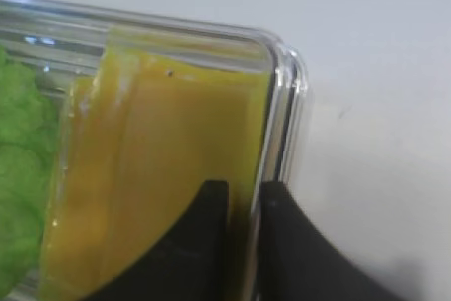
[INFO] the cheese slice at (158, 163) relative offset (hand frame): Left 0.028 m / up 0.002 m / forward 0.044 m.
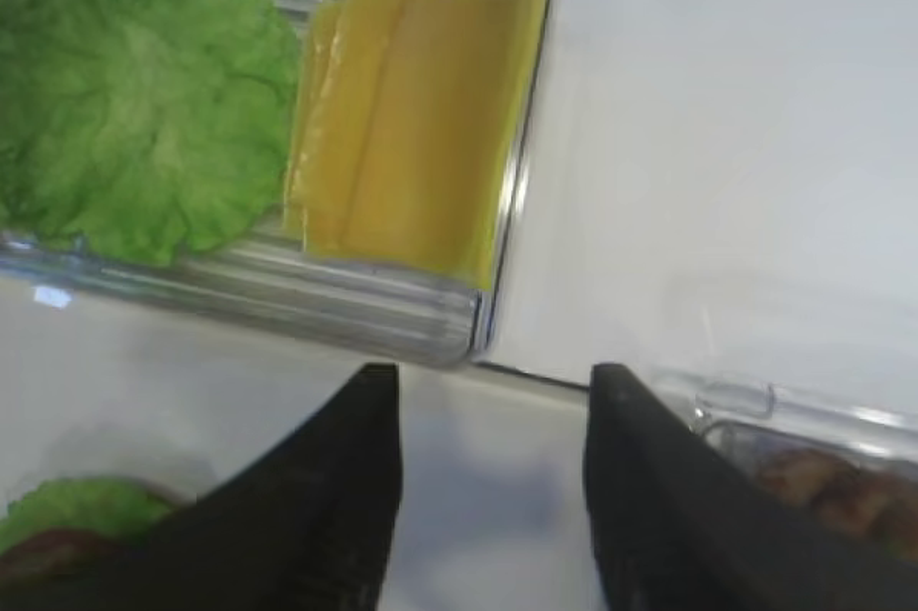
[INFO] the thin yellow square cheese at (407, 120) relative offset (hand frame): Left 0.029 m / up 0.026 m / forward 0.158 m.
